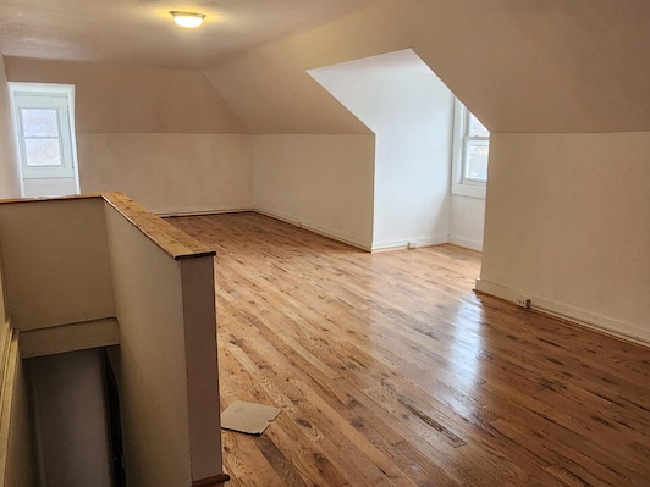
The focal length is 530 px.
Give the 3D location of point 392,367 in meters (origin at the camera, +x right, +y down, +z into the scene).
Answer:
(0.39, 0.72, 3.06)

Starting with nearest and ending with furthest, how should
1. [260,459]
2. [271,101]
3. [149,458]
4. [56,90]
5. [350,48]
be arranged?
[260,459], [149,458], [350,48], [271,101], [56,90]

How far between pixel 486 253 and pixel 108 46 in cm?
430

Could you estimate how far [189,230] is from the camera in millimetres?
7405

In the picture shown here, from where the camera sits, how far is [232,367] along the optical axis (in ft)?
10.1

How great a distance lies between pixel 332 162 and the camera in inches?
261

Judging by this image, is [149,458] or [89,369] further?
[89,369]

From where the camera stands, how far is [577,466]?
6.96 ft

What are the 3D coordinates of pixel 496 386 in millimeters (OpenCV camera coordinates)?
(919, 764, 2816)

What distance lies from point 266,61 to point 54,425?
4.19 meters

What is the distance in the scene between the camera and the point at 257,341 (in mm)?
3479

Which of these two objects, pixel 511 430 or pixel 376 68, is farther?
pixel 376 68

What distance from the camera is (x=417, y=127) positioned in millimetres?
5975

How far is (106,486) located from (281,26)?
4773 millimetres

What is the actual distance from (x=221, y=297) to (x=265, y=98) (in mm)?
3362

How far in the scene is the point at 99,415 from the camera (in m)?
5.38

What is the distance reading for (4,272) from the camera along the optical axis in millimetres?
3878

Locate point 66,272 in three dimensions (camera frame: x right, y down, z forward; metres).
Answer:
(-1.94, 0.22, 4.10)

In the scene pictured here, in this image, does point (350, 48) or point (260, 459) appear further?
point (350, 48)

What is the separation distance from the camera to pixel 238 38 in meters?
4.96

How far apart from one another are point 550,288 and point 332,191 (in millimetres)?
3352

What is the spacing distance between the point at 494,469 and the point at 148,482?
7.40 ft

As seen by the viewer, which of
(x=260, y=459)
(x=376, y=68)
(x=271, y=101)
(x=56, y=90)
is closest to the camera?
(x=260, y=459)
